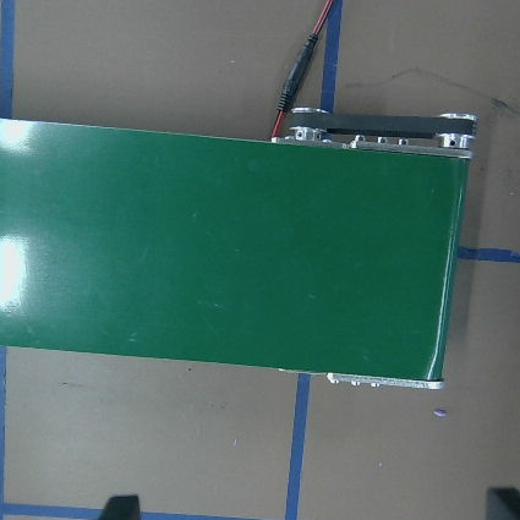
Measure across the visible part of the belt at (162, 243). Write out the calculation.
Physical size ≈ 14.7 cm
Opposite edges: (153, 356), (171, 135)
Size in the image = √((171 − 153)² + (356 − 135)²) = 222 px
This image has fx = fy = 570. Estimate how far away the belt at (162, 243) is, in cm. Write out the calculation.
Depth = focal length × physical size / size in the image = 570 × 14.7 / 222 = 37.7 cm
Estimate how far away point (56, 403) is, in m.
0.459
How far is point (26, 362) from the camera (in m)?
0.454
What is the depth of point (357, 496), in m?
0.473
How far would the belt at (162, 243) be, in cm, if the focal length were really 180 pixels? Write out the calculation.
Depth = focal length × physical size / size in the image = 180 × 14.7 / 222 = 11.9 cm
